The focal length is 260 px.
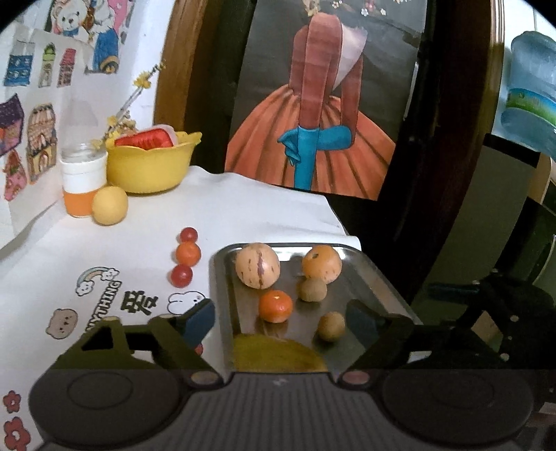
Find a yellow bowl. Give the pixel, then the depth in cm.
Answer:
(149, 166), 37.3 cm

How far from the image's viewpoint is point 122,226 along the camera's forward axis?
327mm

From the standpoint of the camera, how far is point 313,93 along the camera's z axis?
726 millimetres

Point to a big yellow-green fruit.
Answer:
[278, 353]

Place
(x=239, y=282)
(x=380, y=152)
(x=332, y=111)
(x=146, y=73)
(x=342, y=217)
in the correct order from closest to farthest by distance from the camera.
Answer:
(x=239, y=282), (x=146, y=73), (x=332, y=111), (x=380, y=152), (x=342, y=217)

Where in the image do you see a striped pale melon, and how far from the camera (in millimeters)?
(257, 265), 262 millimeters

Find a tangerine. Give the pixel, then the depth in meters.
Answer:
(276,305), 0.230 meters

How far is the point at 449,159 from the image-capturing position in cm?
72.6

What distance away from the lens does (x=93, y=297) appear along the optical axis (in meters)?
0.207

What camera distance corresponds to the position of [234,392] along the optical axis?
0.053m

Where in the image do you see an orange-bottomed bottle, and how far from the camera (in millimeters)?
(83, 173), 283 millimeters

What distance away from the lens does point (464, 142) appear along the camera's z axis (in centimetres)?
64.2

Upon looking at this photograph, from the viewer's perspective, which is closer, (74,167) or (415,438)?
(415,438)

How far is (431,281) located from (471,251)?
20.7cm

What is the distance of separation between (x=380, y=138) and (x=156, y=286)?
88.1 cm

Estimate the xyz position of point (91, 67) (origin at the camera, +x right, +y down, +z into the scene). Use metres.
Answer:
(-0.324, -0.299, 0.272)

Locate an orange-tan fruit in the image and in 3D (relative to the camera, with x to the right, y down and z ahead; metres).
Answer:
[321, 263], at (0.045, 0.025, 0.282)

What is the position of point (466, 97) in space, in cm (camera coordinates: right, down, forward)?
(63.3, -48.9, 60.1)

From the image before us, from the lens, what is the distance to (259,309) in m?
0.235

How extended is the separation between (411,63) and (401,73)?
0.070m

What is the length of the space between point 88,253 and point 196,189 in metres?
0.271

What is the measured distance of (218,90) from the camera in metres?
0.679

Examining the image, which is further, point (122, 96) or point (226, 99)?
point (226, 99)
